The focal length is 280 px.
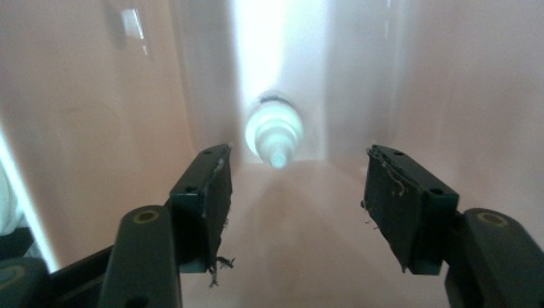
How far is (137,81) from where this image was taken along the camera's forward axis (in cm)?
17.6

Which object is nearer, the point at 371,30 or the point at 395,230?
the point at 395,230

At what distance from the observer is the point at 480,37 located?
17.1 cm

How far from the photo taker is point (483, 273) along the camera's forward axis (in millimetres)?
53

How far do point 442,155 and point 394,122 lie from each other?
4.7 centimetres

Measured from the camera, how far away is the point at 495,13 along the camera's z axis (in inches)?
6.55

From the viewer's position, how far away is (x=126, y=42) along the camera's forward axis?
16.8 centimetres

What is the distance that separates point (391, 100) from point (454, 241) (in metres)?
0.136

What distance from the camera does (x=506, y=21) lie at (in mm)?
168

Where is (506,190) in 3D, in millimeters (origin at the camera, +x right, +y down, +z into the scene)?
(183, 29, 216)

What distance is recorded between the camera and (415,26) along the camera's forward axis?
6.63 inches

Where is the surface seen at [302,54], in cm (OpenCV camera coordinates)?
(1.9, -6.2, 17.5)

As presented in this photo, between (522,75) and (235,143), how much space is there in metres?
0.195

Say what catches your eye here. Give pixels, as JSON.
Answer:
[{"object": "small white tapered plastic tube", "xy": [275, 134]}]

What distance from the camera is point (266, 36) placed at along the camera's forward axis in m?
0.171

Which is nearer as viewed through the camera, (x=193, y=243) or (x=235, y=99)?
(x=193, y=243)

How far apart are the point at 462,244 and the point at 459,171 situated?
17.4 cm

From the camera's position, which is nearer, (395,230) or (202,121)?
(395,230)
